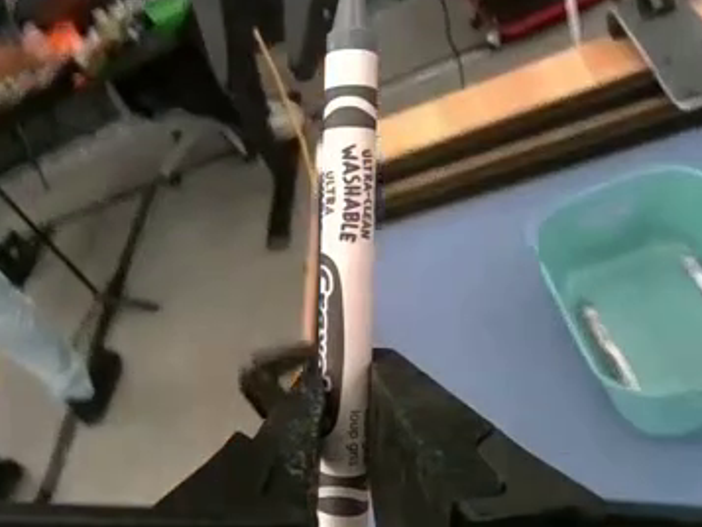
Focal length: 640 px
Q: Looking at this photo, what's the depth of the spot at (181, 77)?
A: It's roughly 2.234 m from the lens.
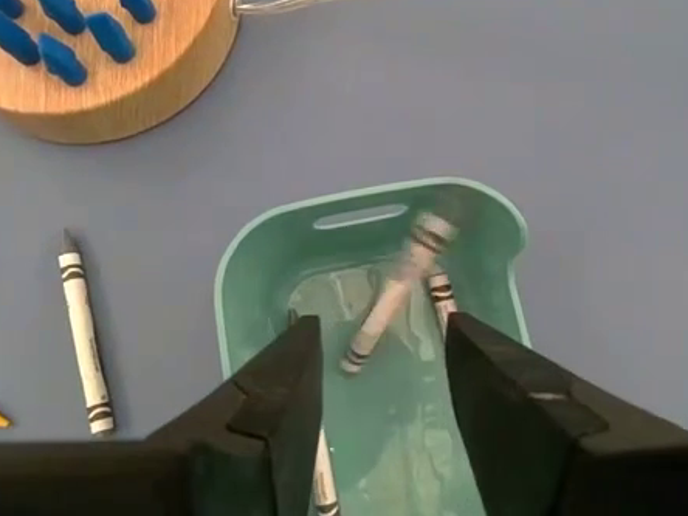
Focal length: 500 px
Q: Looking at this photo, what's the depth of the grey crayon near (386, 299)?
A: It's roughly 0.216 m from the lens.
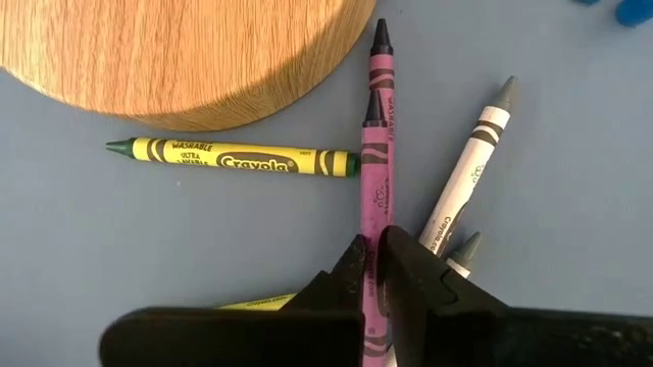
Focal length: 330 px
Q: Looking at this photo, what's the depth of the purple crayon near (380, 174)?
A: It's roughly 0.101 m from the lens.
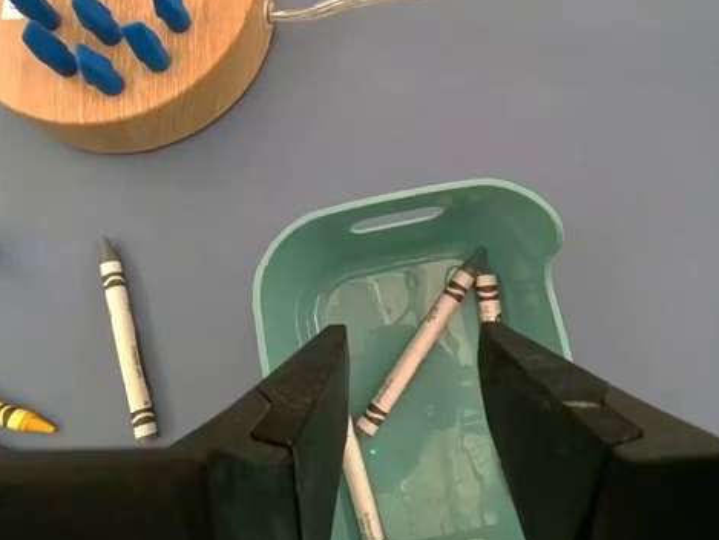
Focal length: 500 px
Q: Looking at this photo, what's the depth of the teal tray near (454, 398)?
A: It's roughly 0.212 m from the lens.
